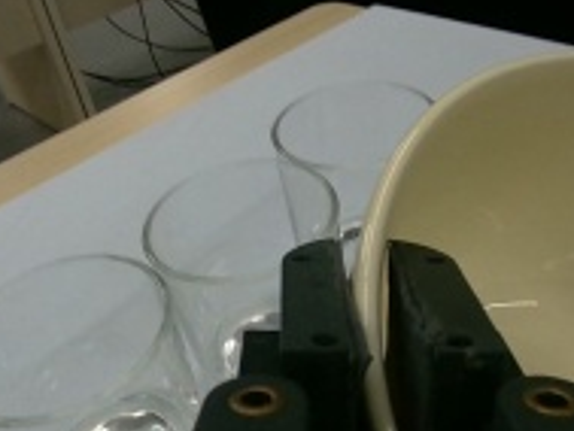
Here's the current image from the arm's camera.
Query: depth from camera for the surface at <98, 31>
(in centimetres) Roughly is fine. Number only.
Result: 251
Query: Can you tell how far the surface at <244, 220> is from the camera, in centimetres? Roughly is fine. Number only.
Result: 29
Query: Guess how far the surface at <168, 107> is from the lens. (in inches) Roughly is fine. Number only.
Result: 22
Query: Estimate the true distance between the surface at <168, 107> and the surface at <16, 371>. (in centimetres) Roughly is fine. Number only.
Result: 36
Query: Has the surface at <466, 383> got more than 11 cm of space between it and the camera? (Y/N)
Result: N.
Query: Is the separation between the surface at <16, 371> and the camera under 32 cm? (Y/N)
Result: Y.
